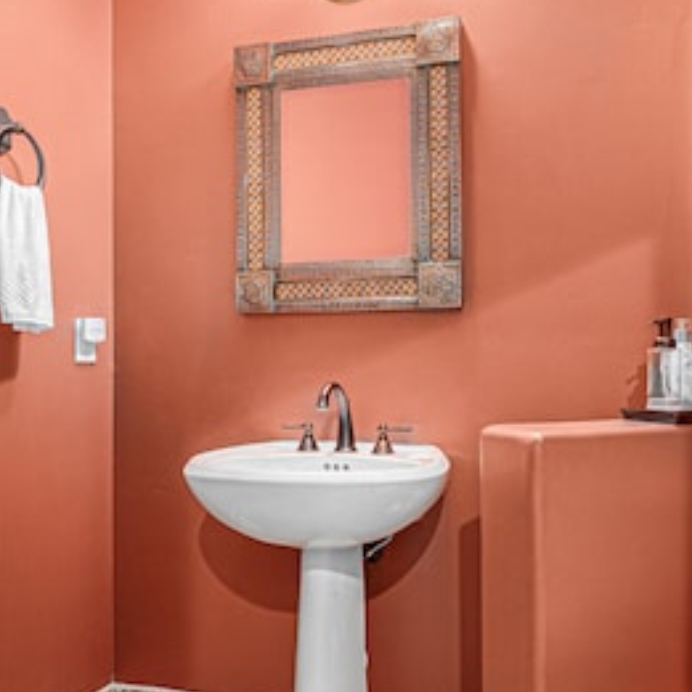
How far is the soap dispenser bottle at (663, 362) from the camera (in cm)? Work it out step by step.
Endpoints: (661, 318), (661, 408)
Physical size: about 19.3 cm
Size in pixels = 408 - 318 = 90 px
Focal length: about 740 px
Distance = focal length * physical size / size in pixels = 740 * 19.3 / 90 = 158.7 cm
